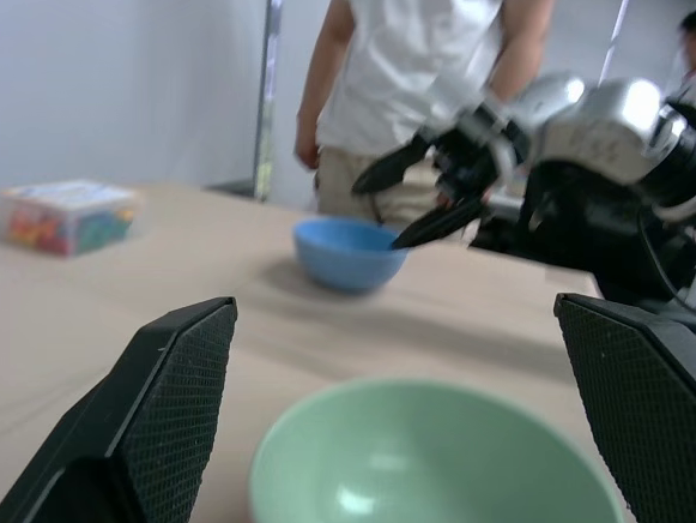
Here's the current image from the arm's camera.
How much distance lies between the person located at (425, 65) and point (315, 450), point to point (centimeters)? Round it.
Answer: 86 centimeters
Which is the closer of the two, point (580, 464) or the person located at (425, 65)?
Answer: point (580, 464)
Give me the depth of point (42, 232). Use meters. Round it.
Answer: 0.53 meters
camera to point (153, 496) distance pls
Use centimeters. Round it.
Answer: 6 centimeters
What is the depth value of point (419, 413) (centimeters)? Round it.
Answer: 26 centimeters
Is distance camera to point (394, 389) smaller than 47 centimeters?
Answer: yes
